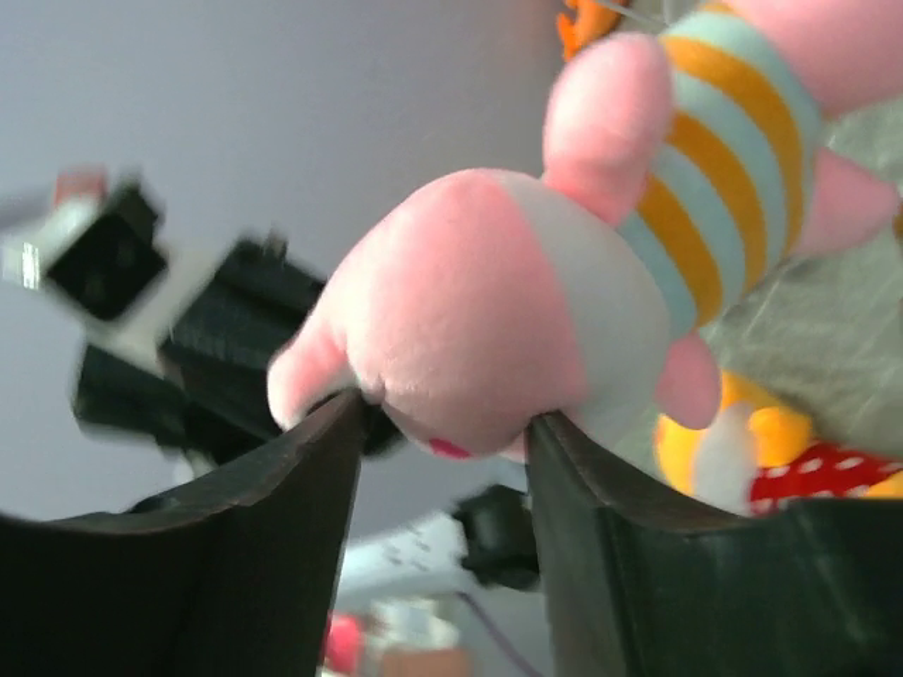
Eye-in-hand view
> If the yellow toy near x=759, y=457 were exchanged with the pink toy near x=512, y=296, would the yellow toy near x=759, y=457 have to travel leftward in the camera's view?
yes
> In photo terms, if a rope tied to the yellow toy near x=759, y=457 is pulled leftwards, does the yellow toy near x=759, y=457 move away from the centre or toward the centre?
toward the centre
> Trimming the image from the top edge downward, which of the pink toy near x=512, y=296 or the yellow toy near x=759, y=457 stays visible longer?
the yellow toy
